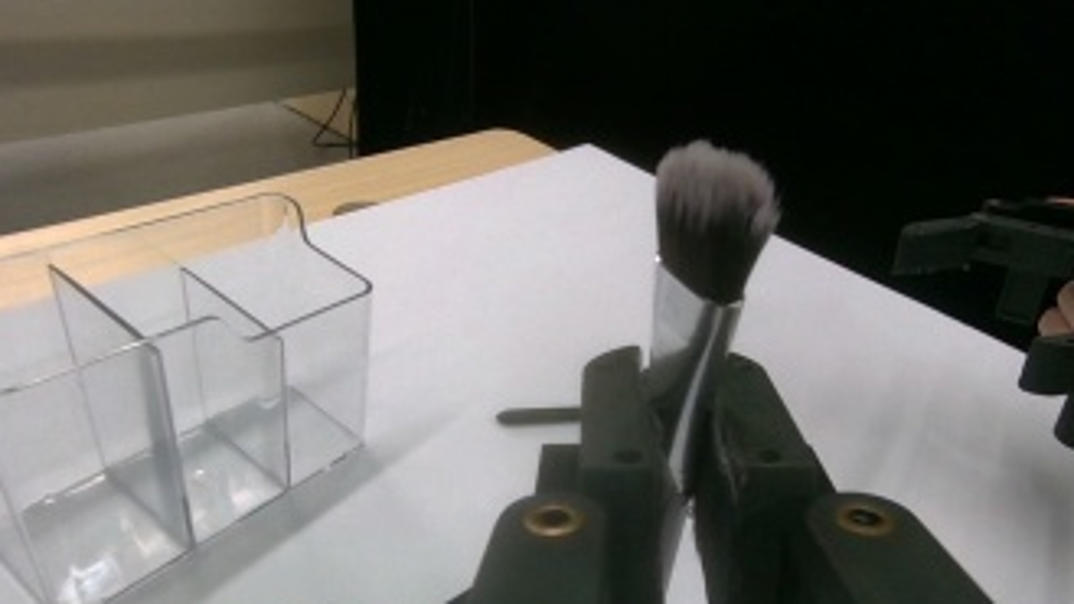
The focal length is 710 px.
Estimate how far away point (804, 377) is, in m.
0.451
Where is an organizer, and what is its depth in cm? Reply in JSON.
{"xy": [135, 357], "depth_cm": 19.9}
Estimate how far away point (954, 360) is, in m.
0.508
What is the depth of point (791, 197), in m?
1.135
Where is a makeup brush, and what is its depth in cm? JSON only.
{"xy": [719, 200], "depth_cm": 7.7}
